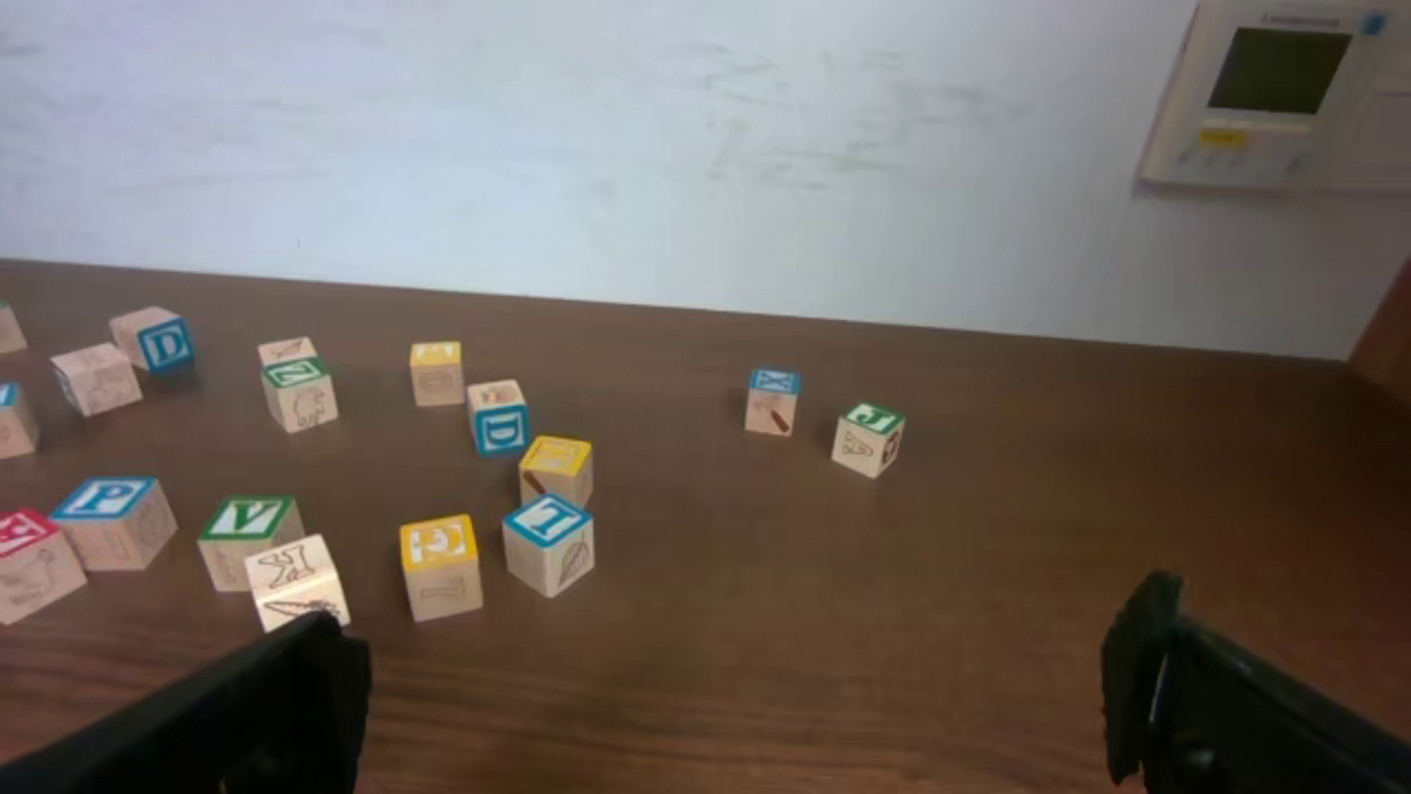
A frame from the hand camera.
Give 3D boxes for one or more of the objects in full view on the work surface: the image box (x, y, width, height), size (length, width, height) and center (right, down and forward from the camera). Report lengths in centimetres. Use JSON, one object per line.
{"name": "wooden alphabet block", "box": [401, 514, 82, 108], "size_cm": [2.9, 2.8, 3.2], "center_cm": [-11.6, 7.7, 31.5]}
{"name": "wooden alphabet block", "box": [503, 494, 92, 104], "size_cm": [3.0, 3.0, 3.2], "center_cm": [-7.2, 7.1, 33.2]}

